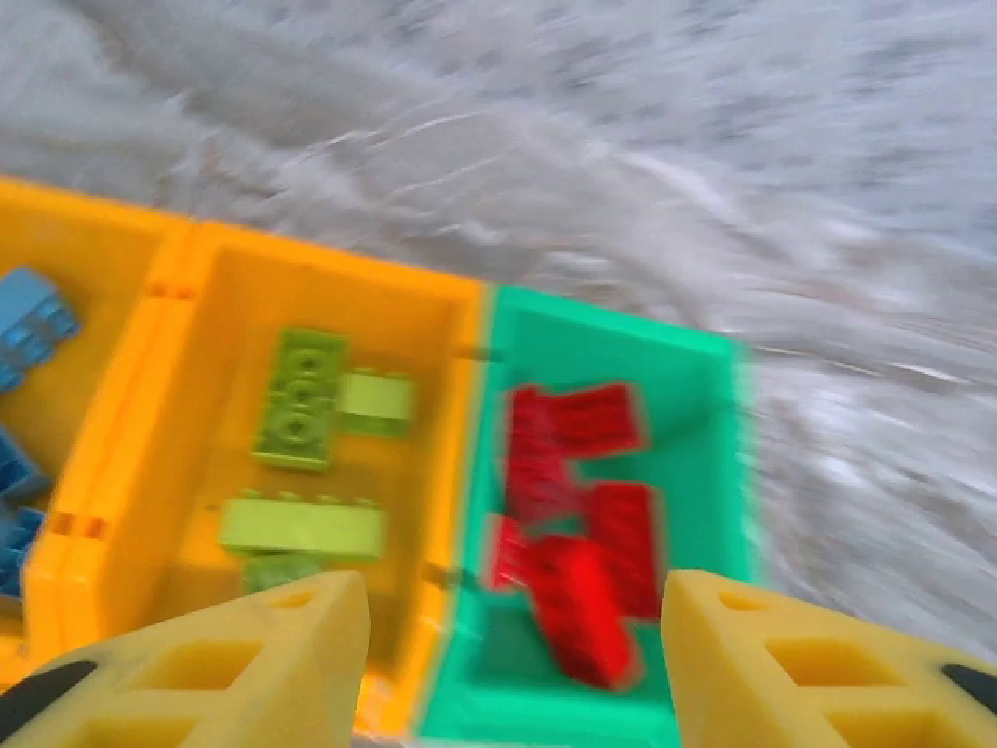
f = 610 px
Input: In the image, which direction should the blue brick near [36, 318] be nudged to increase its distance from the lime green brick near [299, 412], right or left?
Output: left
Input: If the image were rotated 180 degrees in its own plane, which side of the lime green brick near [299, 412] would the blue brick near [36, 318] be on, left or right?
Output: right
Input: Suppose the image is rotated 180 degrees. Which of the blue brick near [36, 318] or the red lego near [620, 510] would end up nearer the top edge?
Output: the red lego
